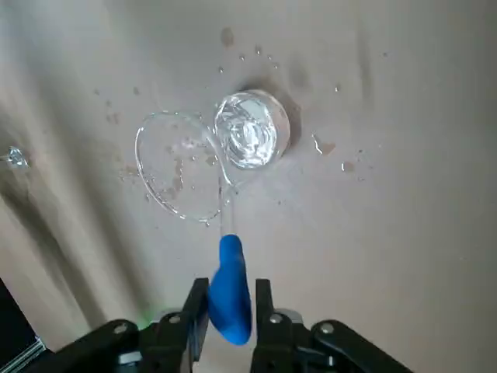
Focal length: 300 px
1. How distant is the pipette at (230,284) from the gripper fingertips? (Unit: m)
0.020 meters.
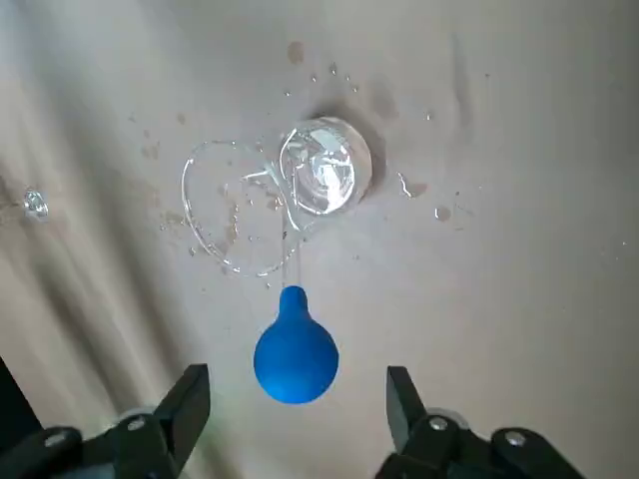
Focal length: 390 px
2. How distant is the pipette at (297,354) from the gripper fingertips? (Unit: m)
0.018 meters.
